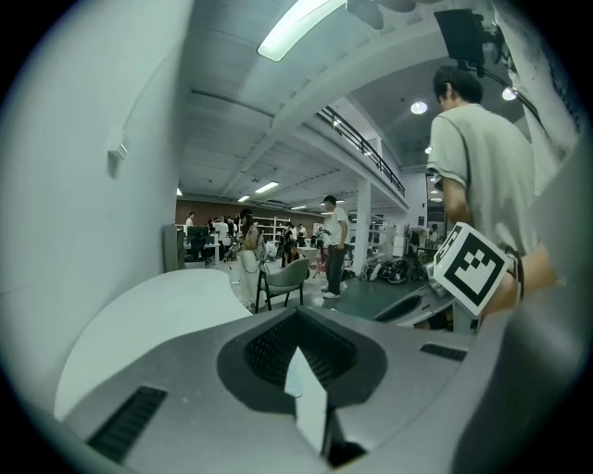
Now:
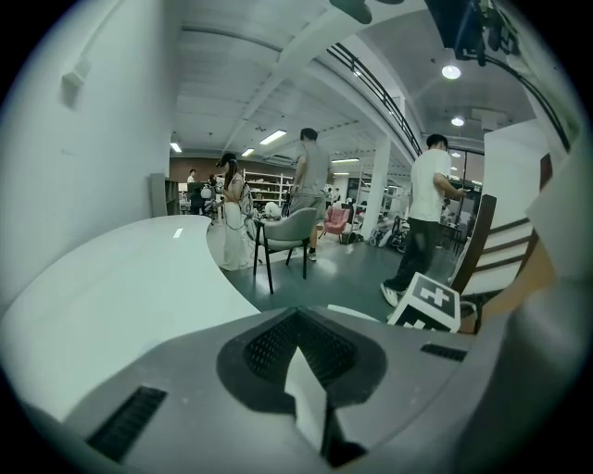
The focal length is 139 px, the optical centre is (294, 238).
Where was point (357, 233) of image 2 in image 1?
[349, 270]
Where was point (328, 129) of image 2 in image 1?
[315, 177]
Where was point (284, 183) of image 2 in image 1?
[278, 225]
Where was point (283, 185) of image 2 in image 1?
[277, 227]
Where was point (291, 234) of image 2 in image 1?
[290, 280]
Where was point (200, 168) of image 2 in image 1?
[199, 211]
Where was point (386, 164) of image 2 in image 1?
[369, 204]
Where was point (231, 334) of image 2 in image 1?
on the gripper
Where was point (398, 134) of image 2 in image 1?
[377, 176]
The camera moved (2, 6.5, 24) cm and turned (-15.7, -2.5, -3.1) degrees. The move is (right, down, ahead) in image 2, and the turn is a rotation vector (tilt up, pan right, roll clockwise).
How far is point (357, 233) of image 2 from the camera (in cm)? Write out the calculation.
In image 1: (349, 270)
Lens distortion: small
With the camera's turn undone = (349, 270) rotated by (15.7, 2.5, 3.1) degrees = (354, 235)
Parallax in x = 354 − 357 = -3 px, too small to triangulate
Estimated depth ≈ 310.2 cm
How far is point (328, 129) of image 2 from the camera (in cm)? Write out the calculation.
In image 1: (315, 177)
Lens distortion: too large to triangulate
Estimated depth ≈ 292.9 cm
